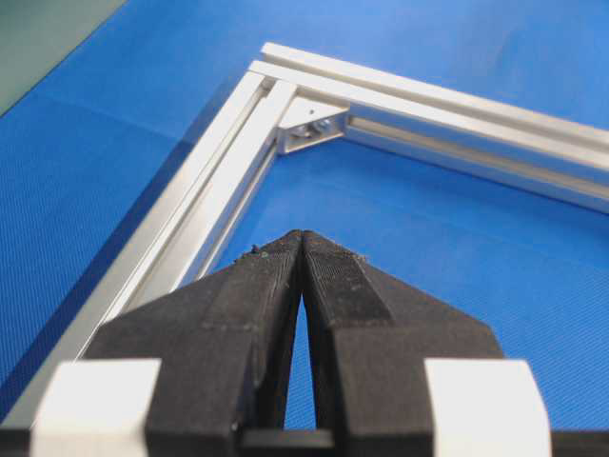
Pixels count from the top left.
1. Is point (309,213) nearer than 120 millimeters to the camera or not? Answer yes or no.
No
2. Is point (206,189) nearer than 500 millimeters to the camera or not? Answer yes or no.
Yes
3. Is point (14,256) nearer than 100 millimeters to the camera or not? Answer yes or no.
No
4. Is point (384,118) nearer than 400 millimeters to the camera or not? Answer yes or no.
Yes
